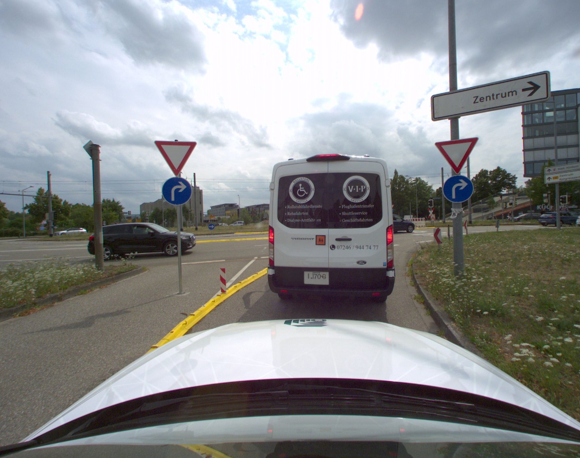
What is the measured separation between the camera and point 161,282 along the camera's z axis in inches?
247

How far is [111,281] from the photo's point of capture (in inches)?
267

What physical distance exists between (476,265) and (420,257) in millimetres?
2135

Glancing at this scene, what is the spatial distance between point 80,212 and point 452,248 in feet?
327

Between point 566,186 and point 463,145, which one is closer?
point 463,145

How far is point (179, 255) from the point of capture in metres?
12.0

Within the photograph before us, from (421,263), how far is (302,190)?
478 cm

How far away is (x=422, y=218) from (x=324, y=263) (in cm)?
2706

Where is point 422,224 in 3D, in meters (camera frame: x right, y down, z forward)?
(14.20, -0.48, 27.01)

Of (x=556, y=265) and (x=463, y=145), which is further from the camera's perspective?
(x=556, y=265)

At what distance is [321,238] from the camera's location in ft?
12.9

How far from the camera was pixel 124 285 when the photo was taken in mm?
6529

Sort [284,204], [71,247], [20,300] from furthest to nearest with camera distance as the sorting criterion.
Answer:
[71,247] > [20,300] > [284,204]

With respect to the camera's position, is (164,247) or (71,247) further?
(71,247)

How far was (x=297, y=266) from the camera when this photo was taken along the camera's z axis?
3.93m

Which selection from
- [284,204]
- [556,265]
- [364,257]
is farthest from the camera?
[556,265]

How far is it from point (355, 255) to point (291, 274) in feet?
3.27

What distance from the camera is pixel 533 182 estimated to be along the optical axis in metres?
46.5

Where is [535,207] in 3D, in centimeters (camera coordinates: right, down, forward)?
(5768, -505, 5784)

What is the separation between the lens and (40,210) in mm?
59749

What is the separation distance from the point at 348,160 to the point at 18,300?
630 centimetres

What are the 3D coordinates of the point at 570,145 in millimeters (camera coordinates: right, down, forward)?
(64319, -18872, 55530)

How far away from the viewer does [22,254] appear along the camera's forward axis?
14.9 meters
